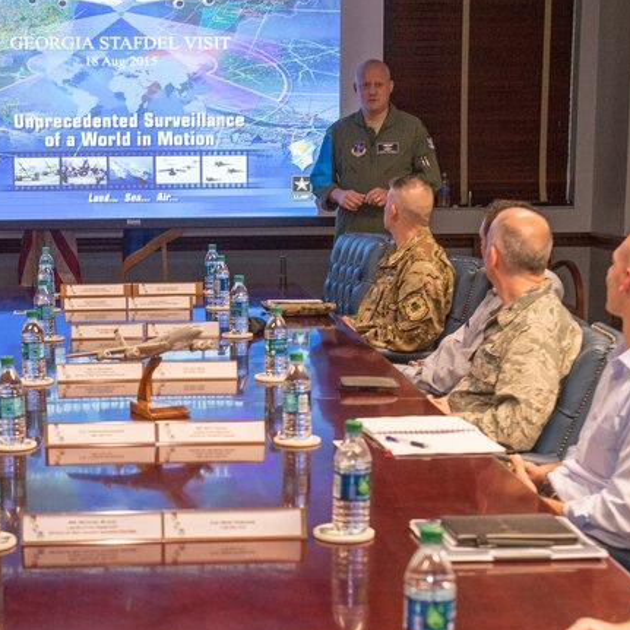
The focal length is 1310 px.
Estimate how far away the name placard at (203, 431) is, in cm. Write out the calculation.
Edge pixels: (156, 433), (265, 432)
Real size ≈ 23.5 cm
Apparent size = sqrt((265 - 156)^2 + (433 - 432)^2) = 109 px
Distance from the camera = focal length * real size / apparent size = 1310 * 23.5 / 109 = 282.4 cm
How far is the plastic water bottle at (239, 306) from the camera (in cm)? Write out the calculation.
Edge pixels: (237, 274), (240, 339)
Real size ≈ 22.8 cm
Apparent size = sqrt((240 - 237)^2 + (339 - 274)^2) = 65 px
Distance from the camera = focal length * real size / apparent size = 1310 * 22.8 / 65 = 459.5 cm
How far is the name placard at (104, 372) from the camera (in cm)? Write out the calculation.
Edge pixels: (55, 373), (141, 372)
Real size ≈ 23.8 cm
Apparent size = sqrt((141 - 55)^2 + (373 - 372)^2) = 86 px
Distance from the camera = focal length * real size / apparent size = 1310 * 23.8 / 86 = 362.5 cm
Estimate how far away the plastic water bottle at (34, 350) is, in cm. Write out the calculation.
Edge pixels: (33, 310), (33, 380)
Real size ≈ 20.5 cm
Apparent size = 380 - 310 = 70 px
Distance from the camera = focal length * real size / apparent size = 1310 * 20.5 / 70 = 383.6 cm
